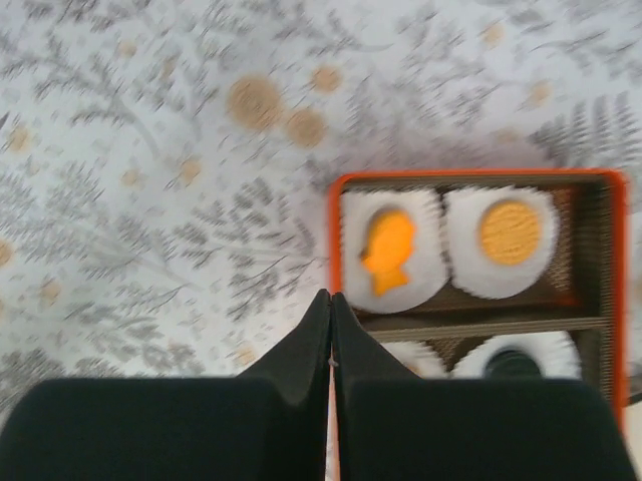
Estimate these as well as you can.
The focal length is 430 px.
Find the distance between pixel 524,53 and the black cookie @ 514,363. about 241 mm
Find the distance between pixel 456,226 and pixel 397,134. about 84 mm
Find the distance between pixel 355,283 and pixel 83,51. about 249 mm
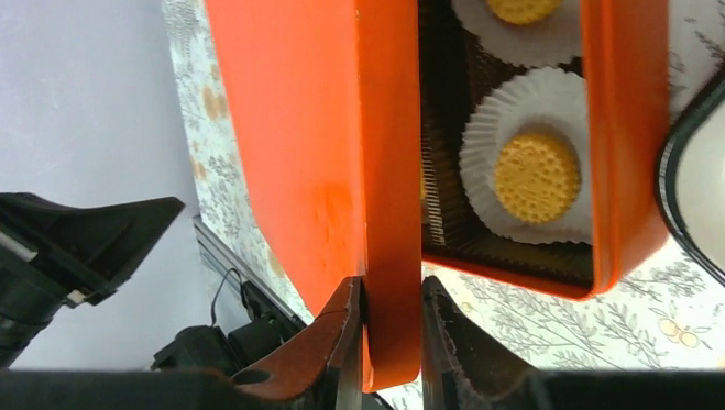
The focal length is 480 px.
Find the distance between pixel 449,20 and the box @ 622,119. about 131 mm
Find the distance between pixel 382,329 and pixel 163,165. about 731 mm
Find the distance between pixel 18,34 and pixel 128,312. about 450 mm
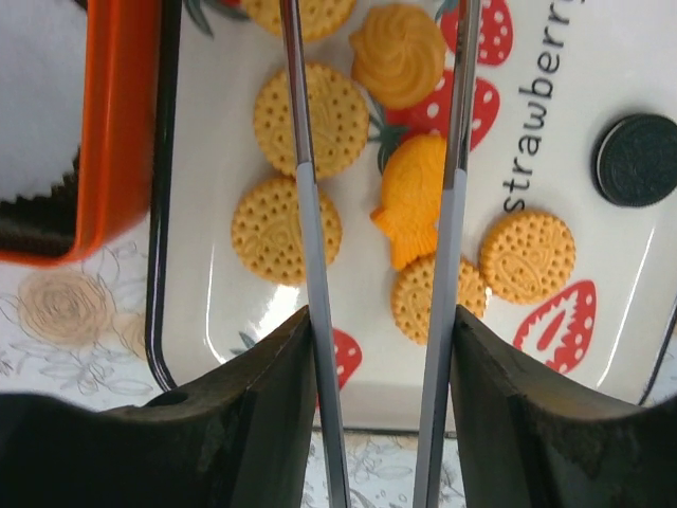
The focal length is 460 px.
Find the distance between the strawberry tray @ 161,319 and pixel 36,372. about 72 mm
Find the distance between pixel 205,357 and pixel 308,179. about 131 mm
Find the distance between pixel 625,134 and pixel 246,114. about 174 mm
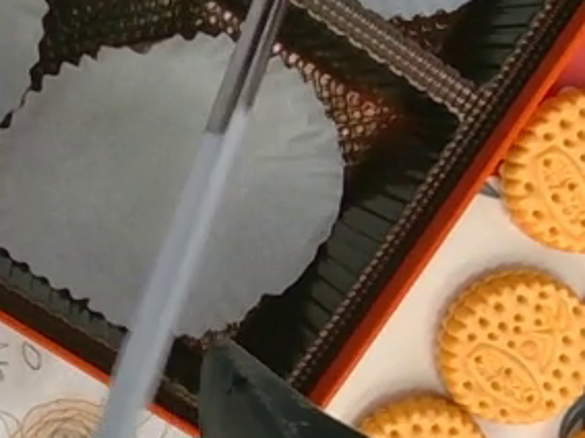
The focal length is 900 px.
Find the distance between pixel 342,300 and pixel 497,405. about 79 mm
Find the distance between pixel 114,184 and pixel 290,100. about 54 mm
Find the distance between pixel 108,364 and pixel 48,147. about 64 mm
